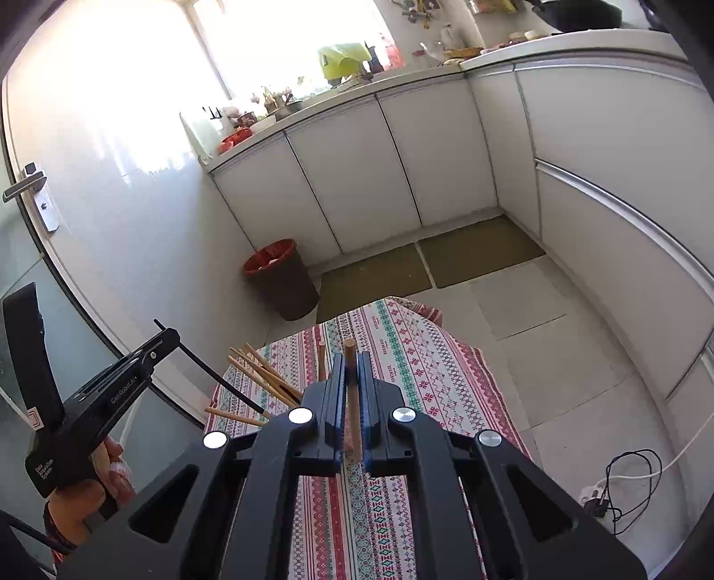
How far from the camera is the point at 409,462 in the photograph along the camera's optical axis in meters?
0.066

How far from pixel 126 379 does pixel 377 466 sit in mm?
148

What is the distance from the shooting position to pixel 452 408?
387 mm

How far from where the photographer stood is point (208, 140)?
1.023 metres

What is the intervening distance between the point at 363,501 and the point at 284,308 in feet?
3.103

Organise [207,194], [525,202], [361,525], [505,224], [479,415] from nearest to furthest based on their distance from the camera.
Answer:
[361,525]
[479,415]
[525,202]
[207,194]
[505,224]

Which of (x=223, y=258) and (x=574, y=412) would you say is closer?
(x=574, y=412)

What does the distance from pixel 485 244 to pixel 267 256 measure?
0.976 metres

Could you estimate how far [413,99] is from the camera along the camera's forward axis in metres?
0.866

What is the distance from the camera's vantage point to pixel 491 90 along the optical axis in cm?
67.9

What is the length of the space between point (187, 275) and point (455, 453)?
3.108 ft

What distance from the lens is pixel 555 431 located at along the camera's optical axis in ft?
1.482

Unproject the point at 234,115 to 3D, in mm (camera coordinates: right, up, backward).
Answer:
(-715, 1088, -1295)

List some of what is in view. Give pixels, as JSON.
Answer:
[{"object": "wooden chopstick", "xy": [350, 352]}]

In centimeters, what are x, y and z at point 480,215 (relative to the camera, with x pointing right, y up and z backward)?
(61.2, 38.0, -118.1)

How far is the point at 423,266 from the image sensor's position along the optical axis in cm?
114.8

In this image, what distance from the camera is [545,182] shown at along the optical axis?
2.123 ft

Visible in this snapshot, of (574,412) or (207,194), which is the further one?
(207,194)
